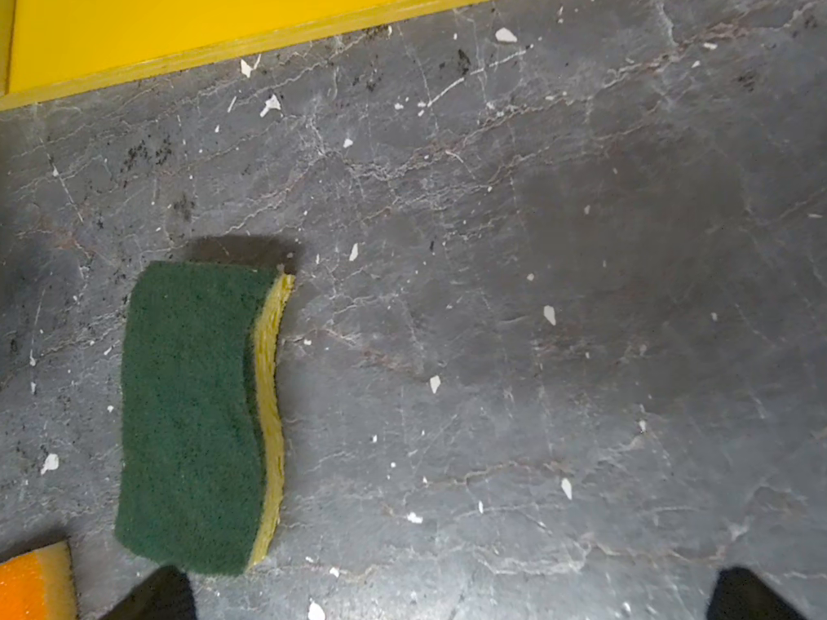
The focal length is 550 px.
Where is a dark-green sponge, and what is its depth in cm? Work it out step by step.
Position in the image: (202, 422)
Edge pixels: (123, 414), (279, 421)
Apparent size = sqrt((279 - 123)^2 + (421 - 414)^2) = 156 px
True size ≈ 6.6 cm
Distance = focal length * true size / apparent size = 550 * 6.6 / 156 = 23.3 cm
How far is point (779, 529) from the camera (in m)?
0.169
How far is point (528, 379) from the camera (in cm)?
20.0
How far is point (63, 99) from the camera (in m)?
0.301
